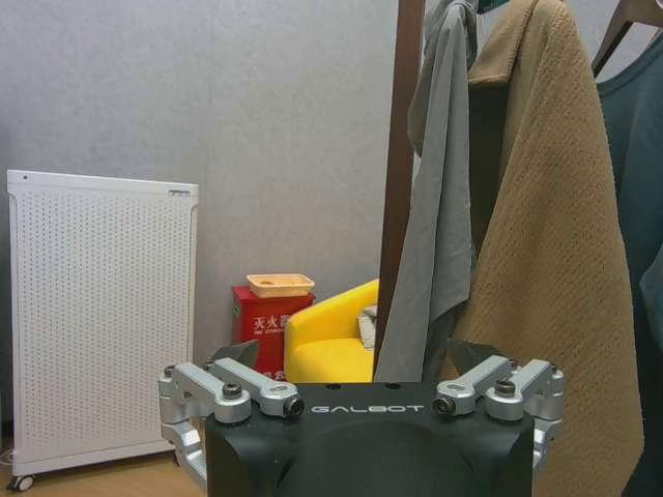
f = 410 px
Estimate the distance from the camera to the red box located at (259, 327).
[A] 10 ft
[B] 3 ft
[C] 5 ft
[C] 5 ft
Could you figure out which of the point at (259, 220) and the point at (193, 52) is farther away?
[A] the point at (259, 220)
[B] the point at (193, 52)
[A] the point at (259, 220)
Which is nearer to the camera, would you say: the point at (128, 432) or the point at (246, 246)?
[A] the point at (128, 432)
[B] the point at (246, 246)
[A] the point at (128, 432)
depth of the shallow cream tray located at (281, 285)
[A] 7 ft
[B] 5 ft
[B] 5 ft
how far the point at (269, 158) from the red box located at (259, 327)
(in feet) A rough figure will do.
2 ft
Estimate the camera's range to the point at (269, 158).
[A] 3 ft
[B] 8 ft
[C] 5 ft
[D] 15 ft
[C] 5 ft
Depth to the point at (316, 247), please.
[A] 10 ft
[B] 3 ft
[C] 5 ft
[C] 5 ft
